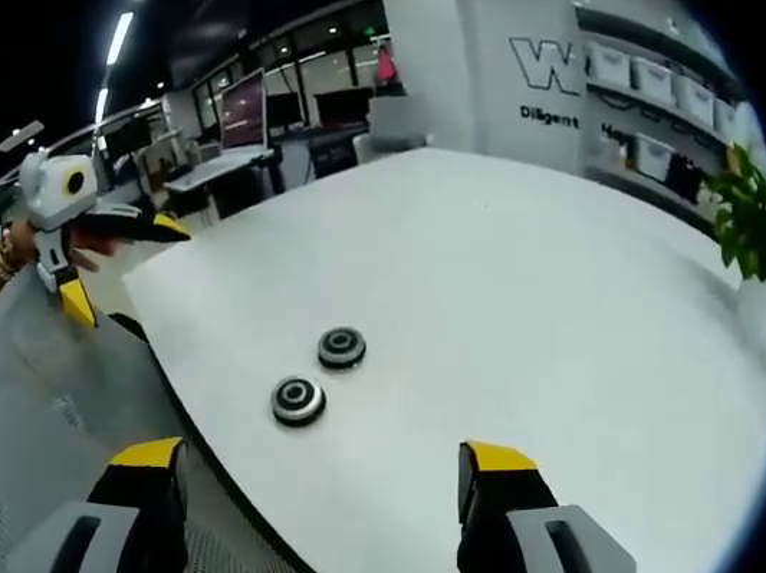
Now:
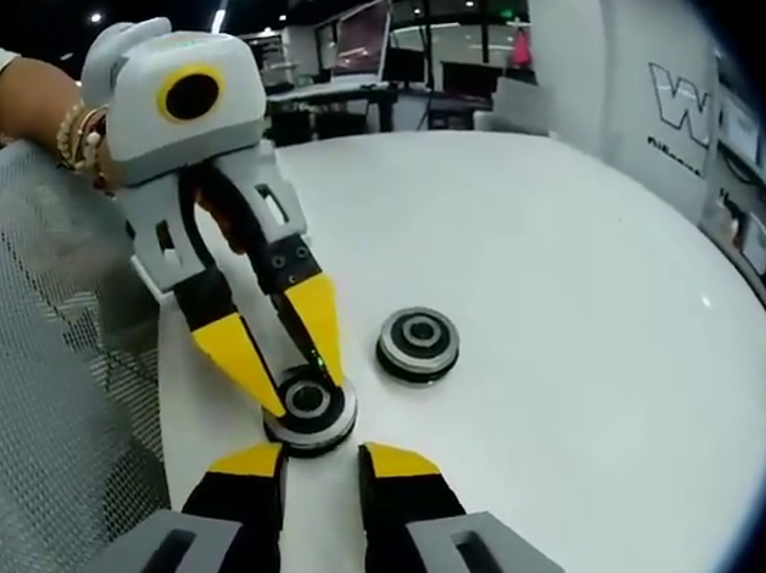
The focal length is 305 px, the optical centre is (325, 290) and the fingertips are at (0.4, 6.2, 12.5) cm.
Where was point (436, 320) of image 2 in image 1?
[347, 332]
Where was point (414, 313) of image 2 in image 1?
[333, 332]
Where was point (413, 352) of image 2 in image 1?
[338, 351]
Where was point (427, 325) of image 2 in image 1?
[342, 336]
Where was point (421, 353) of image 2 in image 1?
[343, 351]
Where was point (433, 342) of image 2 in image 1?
[348, 343]
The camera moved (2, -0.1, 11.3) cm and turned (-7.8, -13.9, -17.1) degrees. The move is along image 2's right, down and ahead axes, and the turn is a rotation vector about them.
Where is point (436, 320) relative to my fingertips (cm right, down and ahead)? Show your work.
In image 1: (347, 332)
Lens distortion: too large to triangulate
Estimated depth ≈ 15.2 cm
Right of the camera ≈ 5.8 cm
Down from the camera ≈ 1.6 cm
Offset = (right, down, depth) − fingertips = (5.8, 1.6, 15.2) − (0.4, 6.2, 12.5) = (5.4, -4.6, 2.7) cm
Between the fingers? no
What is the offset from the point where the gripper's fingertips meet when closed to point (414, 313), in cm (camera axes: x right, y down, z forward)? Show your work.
In image 1: (333, 332)
Lens distortion: too large to triangulate
Estimated depth ≈ 15.8 cm
Right of the camera ≈ 4.8 cm
Down from the camera ≈ 1.2 cm
Offset = (right, down, depth) − fingertips = (4.8, 1.2, 15.8) − (0.4, 6.2, 12.5) = (4.4, -5.0, 3.3) cm
Between the fingers? no
